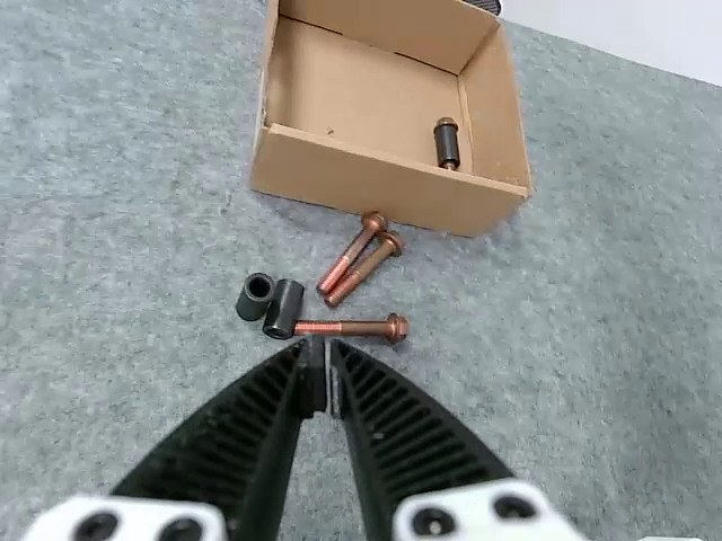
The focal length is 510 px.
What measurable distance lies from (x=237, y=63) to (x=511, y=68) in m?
0.198

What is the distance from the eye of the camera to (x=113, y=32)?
367mm

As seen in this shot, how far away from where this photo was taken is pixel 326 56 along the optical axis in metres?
0.413

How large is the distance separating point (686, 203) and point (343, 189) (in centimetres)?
34.6

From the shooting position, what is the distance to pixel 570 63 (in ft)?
1.692

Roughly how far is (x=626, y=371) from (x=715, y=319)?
0.116 meters

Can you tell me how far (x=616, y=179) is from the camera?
0.457 m

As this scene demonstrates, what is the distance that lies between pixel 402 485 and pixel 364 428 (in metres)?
0.016

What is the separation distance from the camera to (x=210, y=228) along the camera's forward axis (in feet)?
1.024

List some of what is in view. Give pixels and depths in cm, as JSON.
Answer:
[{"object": "loose bolts", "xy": [350, 329], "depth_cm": 30.8}]

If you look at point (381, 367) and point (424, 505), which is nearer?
point (424, 505)

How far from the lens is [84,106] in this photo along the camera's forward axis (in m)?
0.330

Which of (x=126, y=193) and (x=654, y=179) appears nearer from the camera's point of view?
(x=126, y=193)

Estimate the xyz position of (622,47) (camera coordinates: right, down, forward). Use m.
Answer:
(0.299, -0.234, 0.558)

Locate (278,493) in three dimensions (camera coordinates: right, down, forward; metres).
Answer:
(-0.013, 0.045, 0.101)

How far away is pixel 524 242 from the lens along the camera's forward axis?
392 millimetres

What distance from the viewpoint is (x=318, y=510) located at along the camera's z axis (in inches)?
10.59

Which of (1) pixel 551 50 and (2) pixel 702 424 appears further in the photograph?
(1) pixel 551 50
